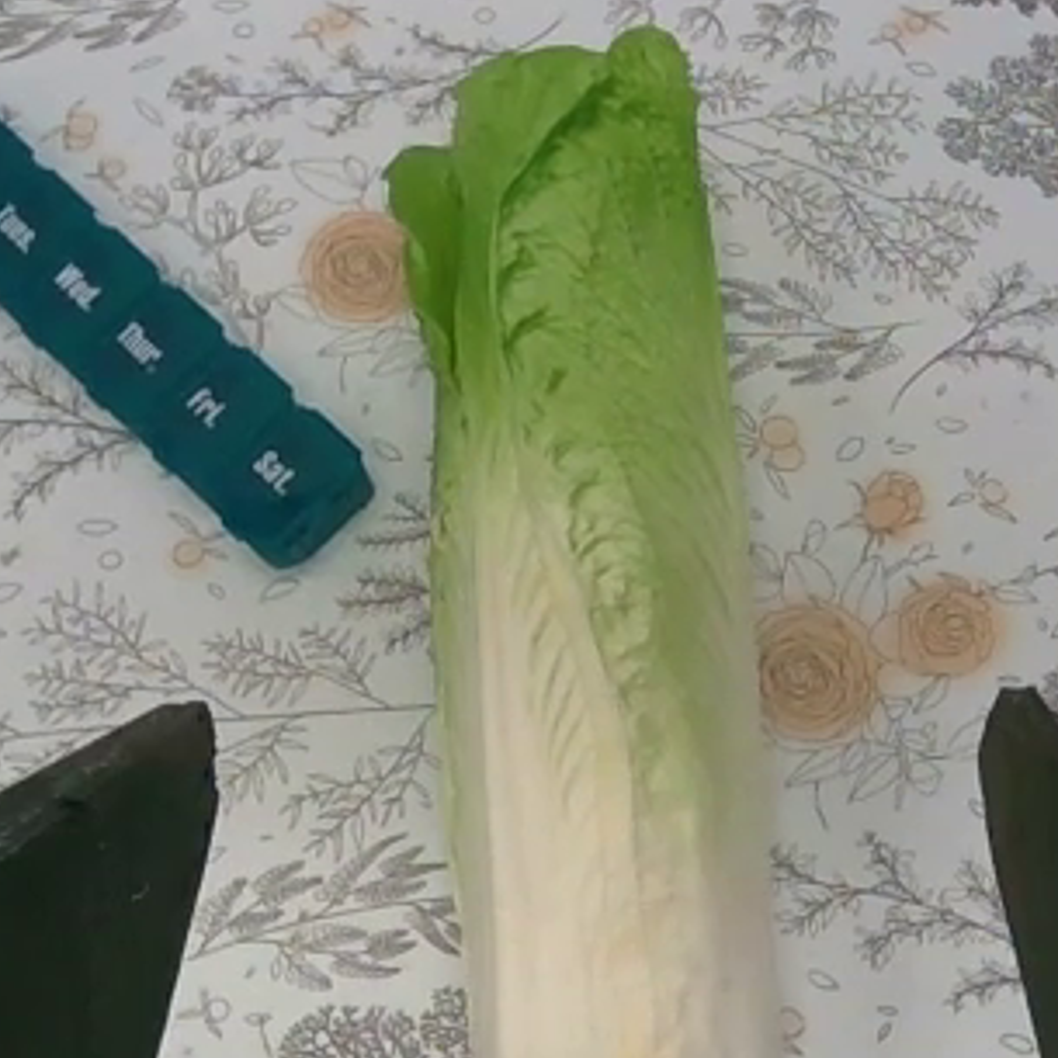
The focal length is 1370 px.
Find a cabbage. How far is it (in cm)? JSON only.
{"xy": [605, 785], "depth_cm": 29.5}
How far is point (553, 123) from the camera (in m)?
0.352
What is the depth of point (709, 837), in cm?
29.8
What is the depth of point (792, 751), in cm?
37.0
